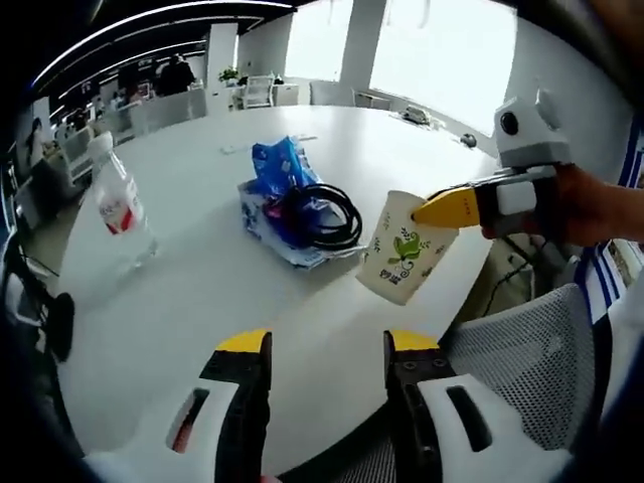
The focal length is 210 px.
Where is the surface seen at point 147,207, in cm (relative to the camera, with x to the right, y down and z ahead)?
(-32.8, -5.8, 27.9)

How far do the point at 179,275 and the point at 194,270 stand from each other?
0.84 inches

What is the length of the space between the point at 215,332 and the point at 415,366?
7.19 inches

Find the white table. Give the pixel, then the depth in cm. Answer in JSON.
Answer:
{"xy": [191, 332], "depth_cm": 16.4}

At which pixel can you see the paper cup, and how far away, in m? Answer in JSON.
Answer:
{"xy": [404, 250], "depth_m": 0.153}

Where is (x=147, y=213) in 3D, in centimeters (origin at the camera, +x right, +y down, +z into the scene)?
(-31.4, -4.5, 26.8)

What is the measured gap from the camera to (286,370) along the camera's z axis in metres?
0.160

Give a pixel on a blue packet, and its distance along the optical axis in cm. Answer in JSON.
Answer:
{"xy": [276, 191], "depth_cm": 28.6}

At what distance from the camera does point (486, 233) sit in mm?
142

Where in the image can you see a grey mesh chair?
(523, 353)

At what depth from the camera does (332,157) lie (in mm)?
500

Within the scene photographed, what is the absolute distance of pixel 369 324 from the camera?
206mm

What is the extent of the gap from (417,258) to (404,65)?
295.9 cm

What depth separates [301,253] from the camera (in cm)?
24.5

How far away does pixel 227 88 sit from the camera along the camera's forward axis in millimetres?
2504

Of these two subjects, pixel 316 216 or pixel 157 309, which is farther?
pixel 316 216

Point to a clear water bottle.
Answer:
(119, 206)

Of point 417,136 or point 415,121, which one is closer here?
point 417,136

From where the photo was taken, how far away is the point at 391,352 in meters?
0.080

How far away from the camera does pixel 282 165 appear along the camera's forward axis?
0.308 meters

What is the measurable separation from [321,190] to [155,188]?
0.350 m
